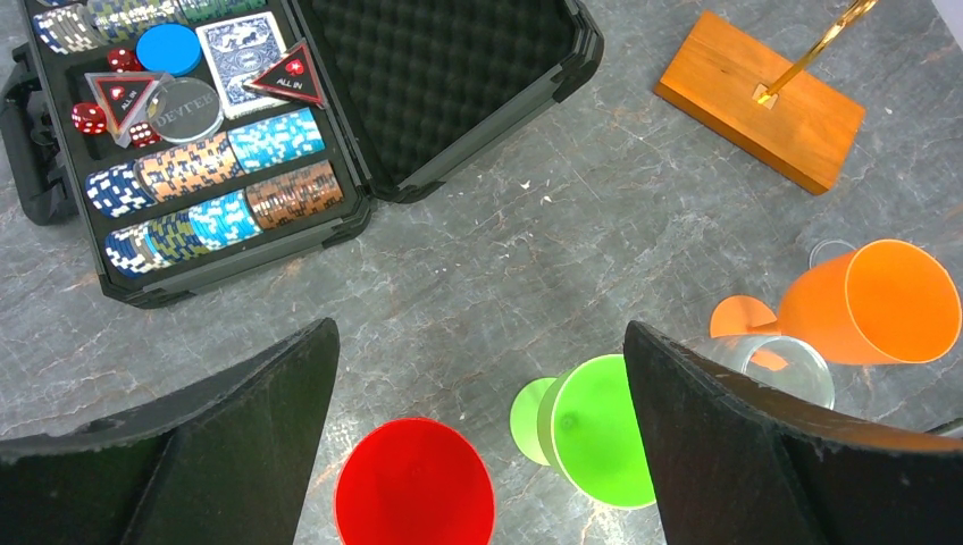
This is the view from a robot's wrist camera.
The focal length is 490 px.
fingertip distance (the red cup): 6 inches
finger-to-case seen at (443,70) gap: 12 inches
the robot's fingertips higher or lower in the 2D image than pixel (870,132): lower
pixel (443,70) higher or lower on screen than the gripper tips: higher
